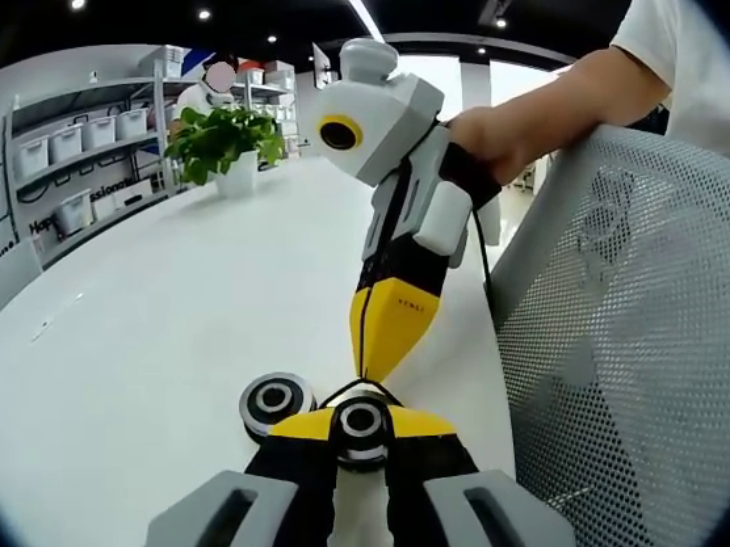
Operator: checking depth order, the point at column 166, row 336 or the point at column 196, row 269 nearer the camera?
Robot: the point at column 166, row 336
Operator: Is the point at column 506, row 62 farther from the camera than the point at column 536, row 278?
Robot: yep
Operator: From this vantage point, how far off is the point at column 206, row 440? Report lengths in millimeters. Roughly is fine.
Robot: 121mm
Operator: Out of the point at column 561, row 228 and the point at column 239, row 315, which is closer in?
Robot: the point at column 561, row 228
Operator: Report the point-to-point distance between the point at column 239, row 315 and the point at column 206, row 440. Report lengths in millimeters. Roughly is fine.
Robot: 125mm
